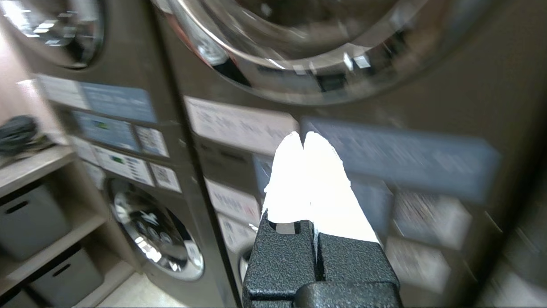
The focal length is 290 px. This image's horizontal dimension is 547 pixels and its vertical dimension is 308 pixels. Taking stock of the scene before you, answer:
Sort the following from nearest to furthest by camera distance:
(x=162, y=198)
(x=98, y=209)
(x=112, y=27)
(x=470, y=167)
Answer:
1. (x=470, y=167)
2. (x=112, y=27)
3. (x=162, y=198)
4. (x=98, y=209)

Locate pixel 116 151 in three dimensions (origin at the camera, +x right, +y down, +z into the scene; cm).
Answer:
(-51.7, -0.8, 95.5)

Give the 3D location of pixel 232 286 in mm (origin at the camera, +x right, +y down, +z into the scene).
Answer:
(-174, 563, 1222)

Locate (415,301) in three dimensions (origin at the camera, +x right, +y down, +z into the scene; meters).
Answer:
(0.329, 0.342, 0.657)

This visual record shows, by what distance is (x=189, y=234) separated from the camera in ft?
3.506

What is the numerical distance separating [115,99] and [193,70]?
34.2cm

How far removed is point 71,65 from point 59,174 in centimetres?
91.2

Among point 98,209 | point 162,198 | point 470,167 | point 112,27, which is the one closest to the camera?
point 470,167

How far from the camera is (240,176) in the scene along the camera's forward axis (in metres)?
0.698

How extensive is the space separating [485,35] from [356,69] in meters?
0.158

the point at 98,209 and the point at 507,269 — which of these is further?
the point at 98,209

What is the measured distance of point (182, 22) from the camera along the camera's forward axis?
52.7cm

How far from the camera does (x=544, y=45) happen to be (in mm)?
319

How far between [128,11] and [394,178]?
24.96 inches

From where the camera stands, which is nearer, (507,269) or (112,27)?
(507,269)

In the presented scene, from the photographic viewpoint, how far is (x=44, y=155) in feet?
4.130

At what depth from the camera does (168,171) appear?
89.1 centimetres

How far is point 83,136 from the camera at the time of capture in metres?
1.014

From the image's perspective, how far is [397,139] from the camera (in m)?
0.453

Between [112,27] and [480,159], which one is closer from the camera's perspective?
[480,159]

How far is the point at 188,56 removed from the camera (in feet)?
1.864

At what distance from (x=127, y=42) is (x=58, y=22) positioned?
233 millimetres

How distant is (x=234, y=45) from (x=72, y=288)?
1.708m
